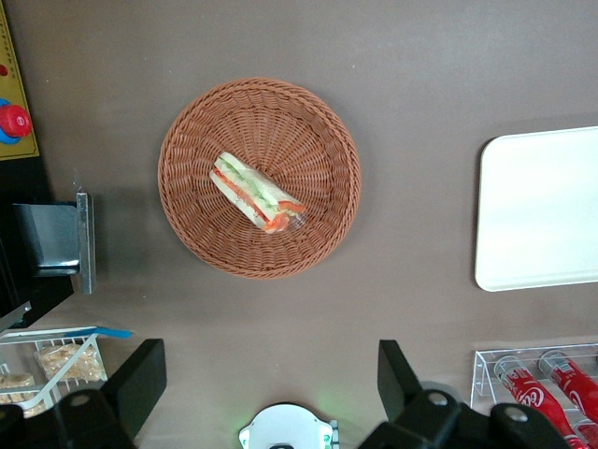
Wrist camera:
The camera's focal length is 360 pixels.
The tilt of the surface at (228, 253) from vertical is 34 deg.
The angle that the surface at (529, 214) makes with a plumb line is 89 deg.
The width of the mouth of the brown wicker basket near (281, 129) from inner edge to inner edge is 27.3 cm.
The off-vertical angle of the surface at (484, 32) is 90 deg.
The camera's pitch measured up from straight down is 18 deg.
